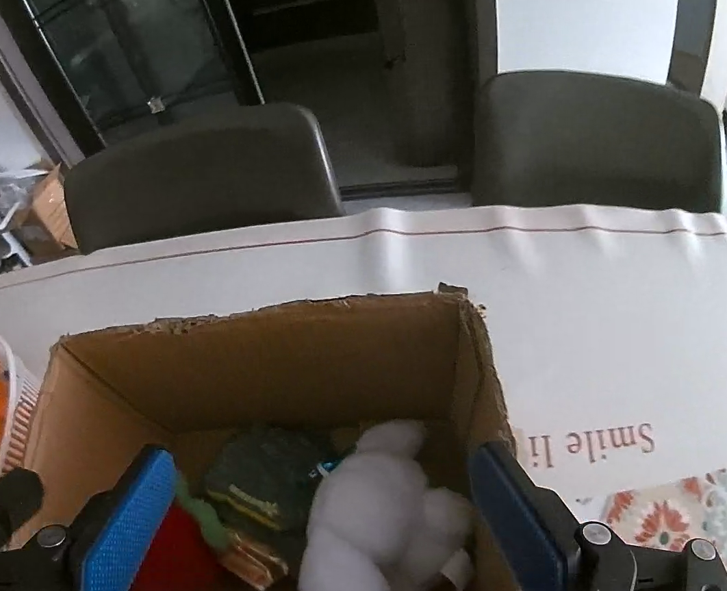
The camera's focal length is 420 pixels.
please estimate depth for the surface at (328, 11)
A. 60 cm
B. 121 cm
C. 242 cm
C
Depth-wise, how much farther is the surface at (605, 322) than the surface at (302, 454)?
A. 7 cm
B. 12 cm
A
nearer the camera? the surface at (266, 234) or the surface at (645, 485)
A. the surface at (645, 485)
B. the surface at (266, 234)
A
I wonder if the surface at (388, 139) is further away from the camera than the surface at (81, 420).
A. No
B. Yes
B
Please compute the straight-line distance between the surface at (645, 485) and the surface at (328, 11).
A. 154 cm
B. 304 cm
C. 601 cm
B
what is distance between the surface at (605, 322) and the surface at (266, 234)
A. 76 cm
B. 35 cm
B
